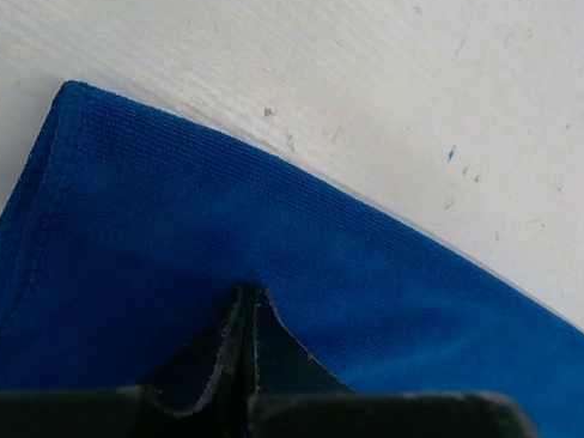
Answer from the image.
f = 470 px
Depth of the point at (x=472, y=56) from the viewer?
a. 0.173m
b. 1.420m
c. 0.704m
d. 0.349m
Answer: a
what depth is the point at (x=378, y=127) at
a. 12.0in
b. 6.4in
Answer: b
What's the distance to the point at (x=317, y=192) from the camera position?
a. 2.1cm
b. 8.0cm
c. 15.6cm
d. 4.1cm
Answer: c
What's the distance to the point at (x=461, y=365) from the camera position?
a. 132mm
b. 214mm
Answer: b
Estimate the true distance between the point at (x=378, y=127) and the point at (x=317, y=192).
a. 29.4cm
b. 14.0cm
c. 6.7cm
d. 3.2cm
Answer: d
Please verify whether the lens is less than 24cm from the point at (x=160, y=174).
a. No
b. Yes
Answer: b
